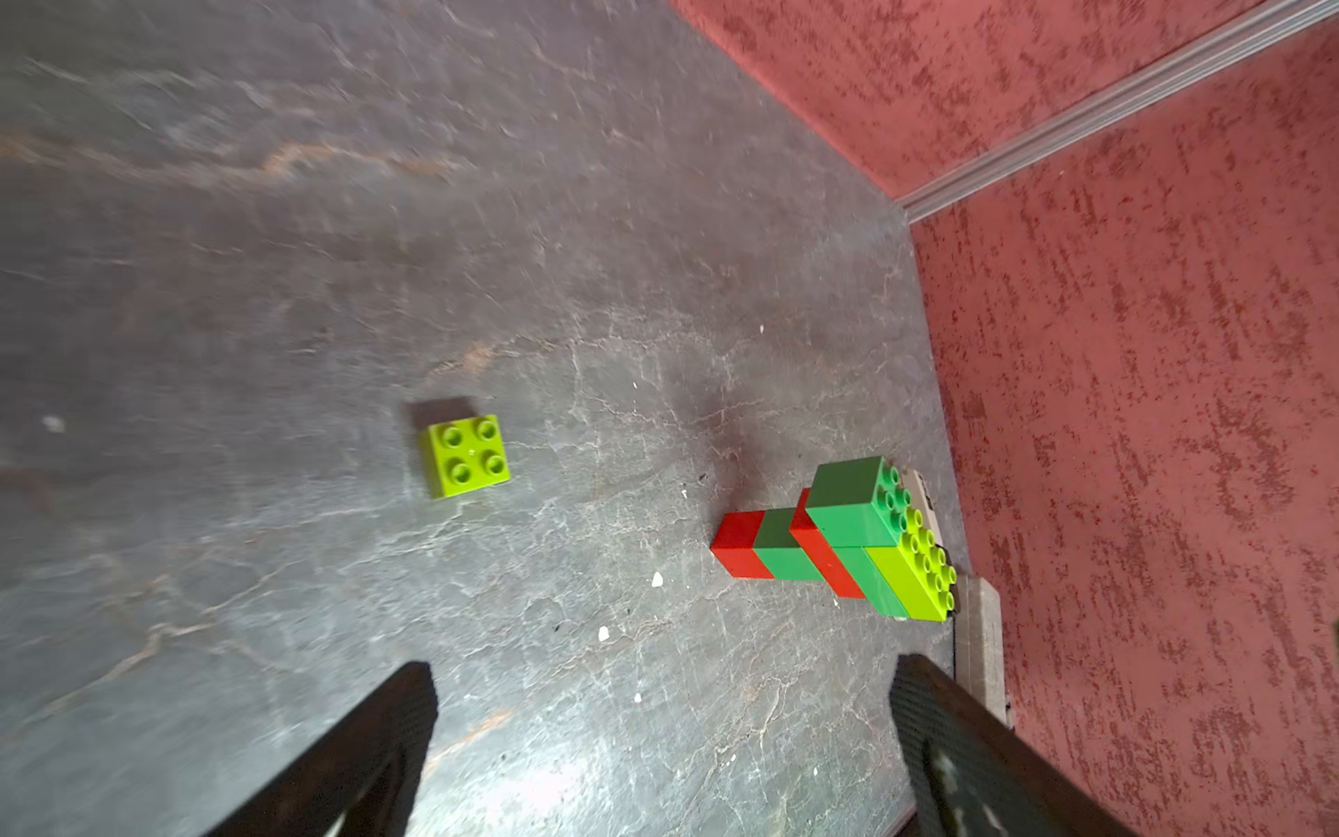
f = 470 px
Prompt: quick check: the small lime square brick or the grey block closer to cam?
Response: the small lime square brick

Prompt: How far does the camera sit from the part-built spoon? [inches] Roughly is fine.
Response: 10in

